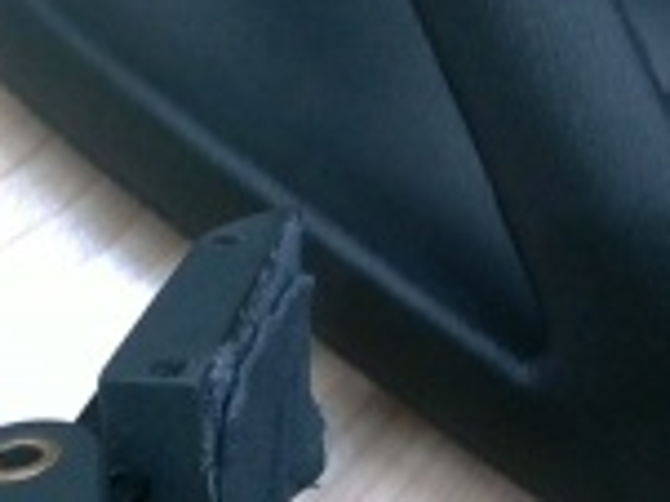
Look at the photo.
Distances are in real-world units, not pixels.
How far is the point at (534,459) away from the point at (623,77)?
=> The direct distance between the point at (534,459) and the point at (623,77) works out to 53 millimeters.
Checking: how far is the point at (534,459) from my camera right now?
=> The point at (534,459) sits 132 millimeters from the camera.
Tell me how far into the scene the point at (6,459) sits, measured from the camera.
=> The camera is separated from the point at (6,459) by 73 millimeters.
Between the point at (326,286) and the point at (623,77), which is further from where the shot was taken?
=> Of the point at (623,77) and the point at (326,286), the one with the larger depth is the point at (326,286).
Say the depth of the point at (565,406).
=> Relative to the camera, the point at (565,406) sits at a depth of 125 millimeters.
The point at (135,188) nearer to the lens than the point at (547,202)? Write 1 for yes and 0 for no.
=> 0
